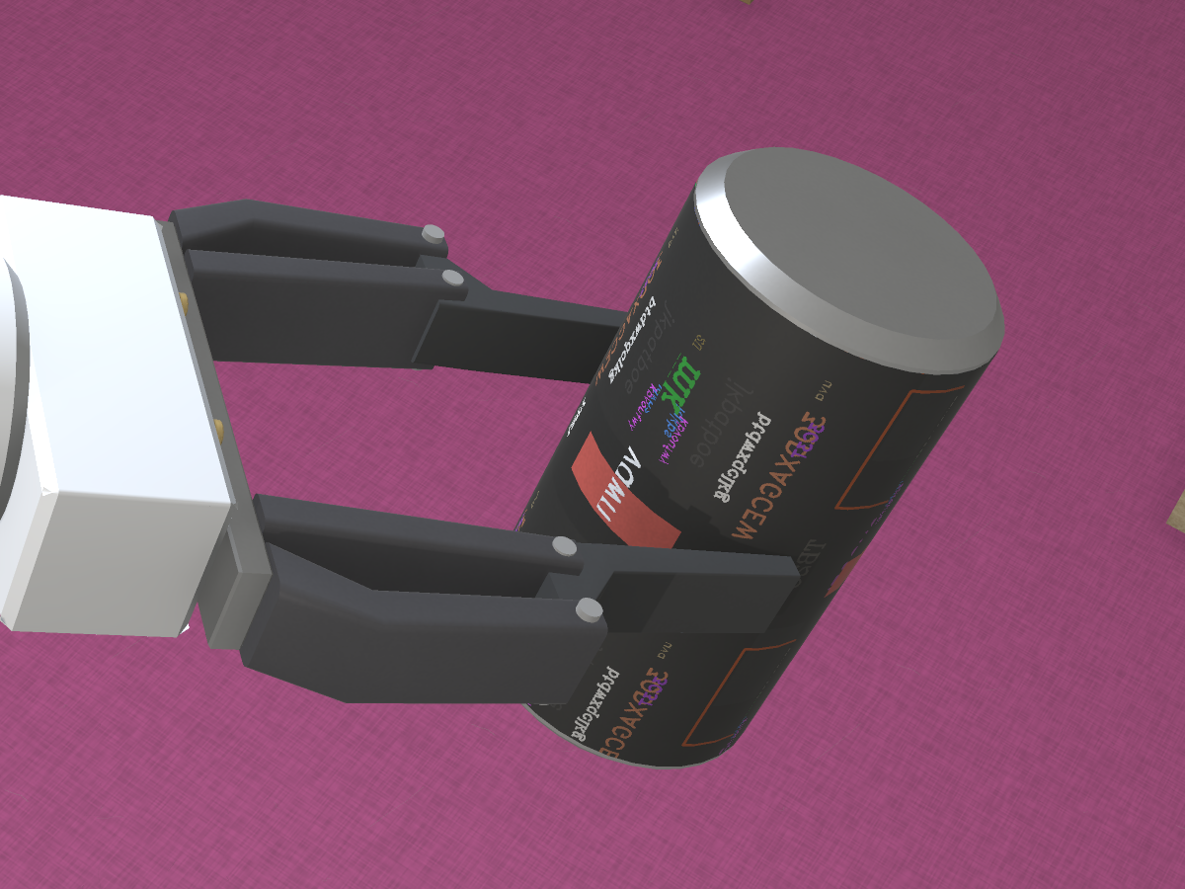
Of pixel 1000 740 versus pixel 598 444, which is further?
pixel 1000 740

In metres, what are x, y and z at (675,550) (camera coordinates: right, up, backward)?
(0.016, -0.020, -0.386)

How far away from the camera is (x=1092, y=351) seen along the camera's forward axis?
1908 mm

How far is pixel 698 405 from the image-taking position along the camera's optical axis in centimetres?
38.6

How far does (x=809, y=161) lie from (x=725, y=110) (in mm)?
1672

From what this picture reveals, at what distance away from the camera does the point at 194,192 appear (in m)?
1.912

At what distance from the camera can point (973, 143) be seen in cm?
206.3

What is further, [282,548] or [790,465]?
[790,465]

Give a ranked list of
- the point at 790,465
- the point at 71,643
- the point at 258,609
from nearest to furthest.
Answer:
the point at 258,609 → the point at 790,465 → the point at 71,643

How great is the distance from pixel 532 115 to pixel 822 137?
28.8cm

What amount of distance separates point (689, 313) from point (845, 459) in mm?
40

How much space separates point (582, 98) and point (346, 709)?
2.400 ft

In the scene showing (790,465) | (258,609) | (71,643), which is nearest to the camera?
(258,609)

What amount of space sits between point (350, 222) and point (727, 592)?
0.358 ft

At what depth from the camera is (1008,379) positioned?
1875 millimetres

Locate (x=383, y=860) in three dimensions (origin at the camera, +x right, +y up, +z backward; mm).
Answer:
(-154, -307, -1520)

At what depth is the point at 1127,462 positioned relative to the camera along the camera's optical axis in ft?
6.002

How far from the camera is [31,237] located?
36.5 centimetres

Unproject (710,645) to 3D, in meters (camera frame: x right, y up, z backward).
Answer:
(0.024, -0.040, -0.413)

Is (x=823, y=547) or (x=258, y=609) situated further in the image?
(x=823, y=547)

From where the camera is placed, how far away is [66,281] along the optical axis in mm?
360

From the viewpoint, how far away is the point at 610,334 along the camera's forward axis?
0.437 metres
